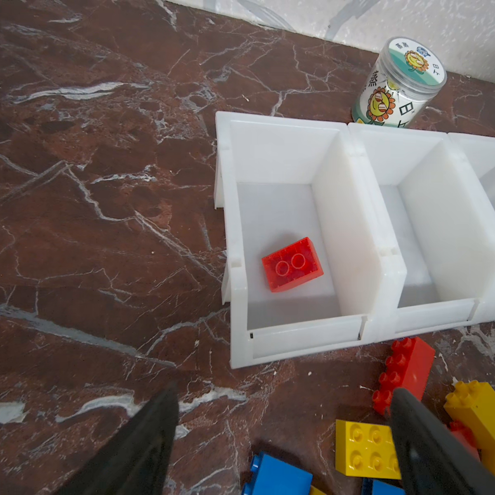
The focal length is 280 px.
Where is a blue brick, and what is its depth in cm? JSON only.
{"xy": [277, 478], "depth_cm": 19.3}
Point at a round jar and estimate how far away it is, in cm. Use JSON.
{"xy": [406, 78], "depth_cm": 31.3}
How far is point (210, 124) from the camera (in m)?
0.322
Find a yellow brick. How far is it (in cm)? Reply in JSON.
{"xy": [475, 406], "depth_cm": 23.5}
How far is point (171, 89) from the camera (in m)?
0.328
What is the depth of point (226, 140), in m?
0.217
